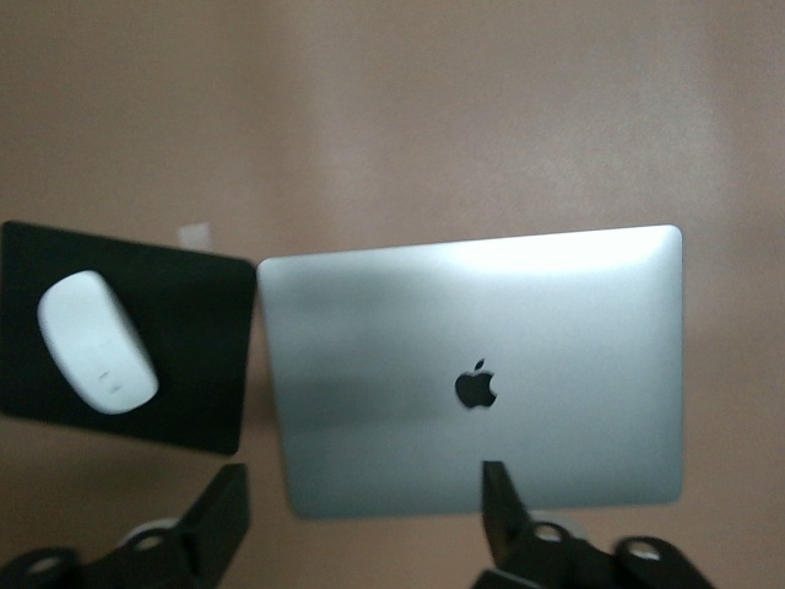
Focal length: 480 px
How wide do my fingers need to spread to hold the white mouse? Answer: approx. 6.1 centimetres
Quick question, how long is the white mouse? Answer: approx. 11.1 centimetres
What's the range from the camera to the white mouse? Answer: approx. 35.1 centimetres
